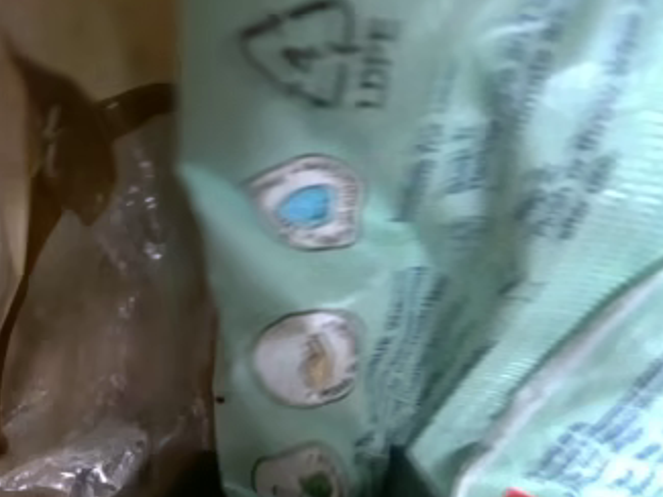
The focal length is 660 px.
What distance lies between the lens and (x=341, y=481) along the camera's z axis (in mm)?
73

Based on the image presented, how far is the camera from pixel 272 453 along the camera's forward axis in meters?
0.071

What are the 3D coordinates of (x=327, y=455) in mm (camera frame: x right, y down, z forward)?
(-1, 22, 72)

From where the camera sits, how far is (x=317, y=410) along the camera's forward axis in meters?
0.071

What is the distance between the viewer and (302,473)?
72 millimetres

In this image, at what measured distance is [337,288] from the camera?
0.068 metres

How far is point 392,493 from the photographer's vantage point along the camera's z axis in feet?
0.248

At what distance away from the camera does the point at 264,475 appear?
0.236 ft

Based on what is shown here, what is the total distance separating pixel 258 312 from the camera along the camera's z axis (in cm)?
6.7

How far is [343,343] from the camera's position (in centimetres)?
7.0

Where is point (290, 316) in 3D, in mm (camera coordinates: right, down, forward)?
(-4, 7, 67)
